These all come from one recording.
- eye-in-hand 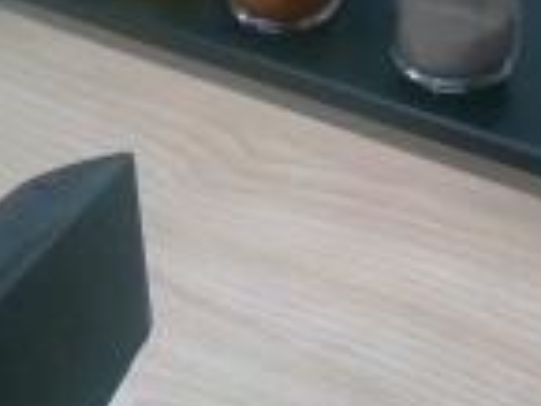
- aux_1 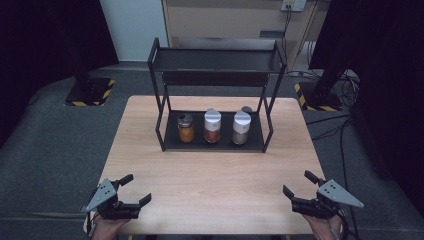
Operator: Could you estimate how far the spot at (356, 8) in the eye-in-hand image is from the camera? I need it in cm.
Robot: Judging by eye, the spot at (356, 8) in the eye-in-hand image is 48.1 centimeters from the camera.
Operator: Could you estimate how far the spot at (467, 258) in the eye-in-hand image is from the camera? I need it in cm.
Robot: The spot at (467, 258) in the eye-in-hand image is at a depth of 31.7 centimeters.
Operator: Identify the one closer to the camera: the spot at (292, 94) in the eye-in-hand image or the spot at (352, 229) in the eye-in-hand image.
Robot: From the camera's viewpoint, the closer of the spot at (292, 94) in the eye-in-hand image and the spot at (352, 229) in the eye-in-hand image is the spot at (352, 229) in the eye-in-hand image.
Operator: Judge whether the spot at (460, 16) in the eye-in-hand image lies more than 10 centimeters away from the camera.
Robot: yes
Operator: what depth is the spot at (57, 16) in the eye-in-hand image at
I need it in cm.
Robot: The spot at (57, 16) in the eye-in-hand image is at a depth of 54.3 centimeters.
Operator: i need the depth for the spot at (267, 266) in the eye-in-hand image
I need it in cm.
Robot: From where the picture was taken, the spot at (267, 266) in the eye-in-hand image is about 33.0 centimeters away.
